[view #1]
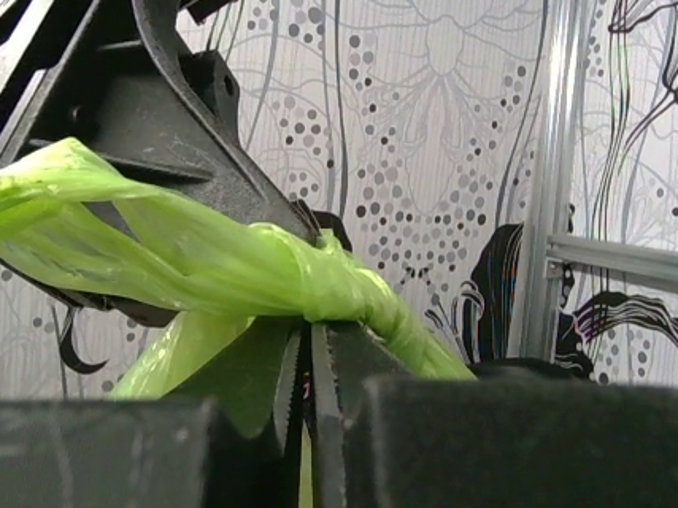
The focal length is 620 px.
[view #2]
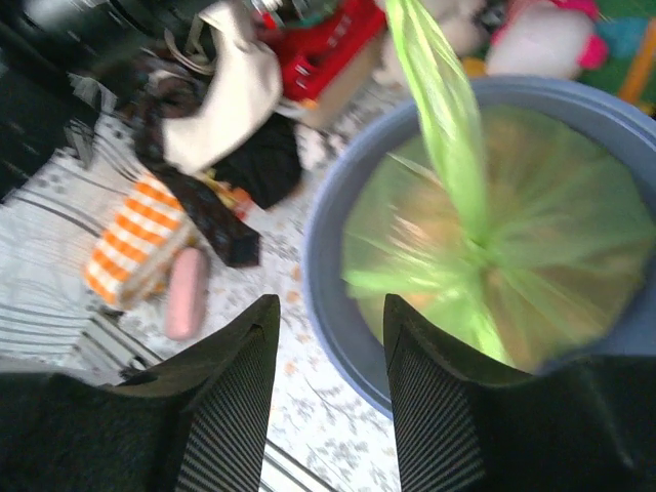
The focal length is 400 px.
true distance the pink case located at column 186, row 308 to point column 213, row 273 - 7.6 centimetres
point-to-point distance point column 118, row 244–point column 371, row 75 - 53.7 centimetres
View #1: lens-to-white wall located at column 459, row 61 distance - 79.1 centimetres
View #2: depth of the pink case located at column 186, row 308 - 65.9 centimetres
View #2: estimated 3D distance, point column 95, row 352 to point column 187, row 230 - 30.6 centimetres
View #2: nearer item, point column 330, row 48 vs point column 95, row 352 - Point column 330, row 48
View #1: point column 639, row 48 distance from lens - 74.4 centimetres
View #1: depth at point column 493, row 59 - 81.0 centimetres
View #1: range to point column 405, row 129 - 77.7 centimetres
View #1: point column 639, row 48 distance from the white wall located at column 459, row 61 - 21.1 centimetres
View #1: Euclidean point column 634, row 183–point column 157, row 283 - 75.5 centimetres
